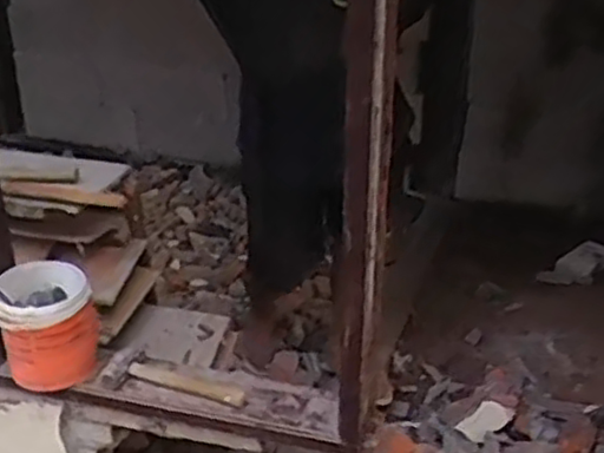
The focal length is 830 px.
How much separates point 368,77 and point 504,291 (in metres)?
1.827

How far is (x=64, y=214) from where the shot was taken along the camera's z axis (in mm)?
1658

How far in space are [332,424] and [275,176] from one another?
663mm

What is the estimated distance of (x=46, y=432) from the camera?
1734mm

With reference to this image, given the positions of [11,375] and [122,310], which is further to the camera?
[122,310]

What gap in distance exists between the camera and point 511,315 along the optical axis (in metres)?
2.782

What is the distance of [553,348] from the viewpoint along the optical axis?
238.4cm

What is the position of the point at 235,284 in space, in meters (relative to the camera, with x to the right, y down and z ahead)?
(-0.230, 0.201, 2.862)

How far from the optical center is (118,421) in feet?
5.524

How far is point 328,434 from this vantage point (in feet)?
5.012

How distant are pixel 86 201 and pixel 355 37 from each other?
72.2 centimetres

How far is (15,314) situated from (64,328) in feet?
0.315

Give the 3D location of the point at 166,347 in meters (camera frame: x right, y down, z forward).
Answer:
(-0.322, 0.289, 1.973)

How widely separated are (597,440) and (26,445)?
131.1 cm

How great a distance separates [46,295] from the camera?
5.499 feet

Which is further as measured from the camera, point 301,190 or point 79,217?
point 301,190

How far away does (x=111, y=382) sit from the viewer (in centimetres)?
161.9

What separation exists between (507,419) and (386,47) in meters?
1.172

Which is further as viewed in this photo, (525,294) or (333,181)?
(525,294)

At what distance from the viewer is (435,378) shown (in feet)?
8.142

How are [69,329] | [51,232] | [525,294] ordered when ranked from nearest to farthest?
[69,329] < [51,232] < [525,294]

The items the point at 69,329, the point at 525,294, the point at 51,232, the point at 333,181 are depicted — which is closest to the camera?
the point at 69,329

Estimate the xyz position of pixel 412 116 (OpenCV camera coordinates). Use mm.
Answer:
(346, -347, 2631)
